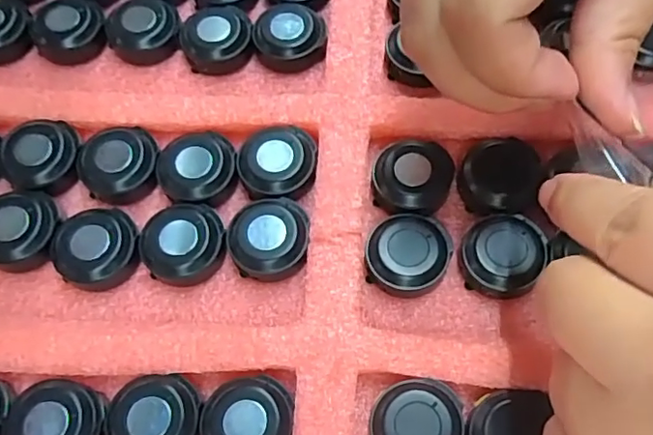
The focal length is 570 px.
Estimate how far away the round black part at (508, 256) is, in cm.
20.4
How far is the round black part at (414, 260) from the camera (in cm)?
20.5
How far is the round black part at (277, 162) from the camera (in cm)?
21.9
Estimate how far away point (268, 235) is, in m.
0.202
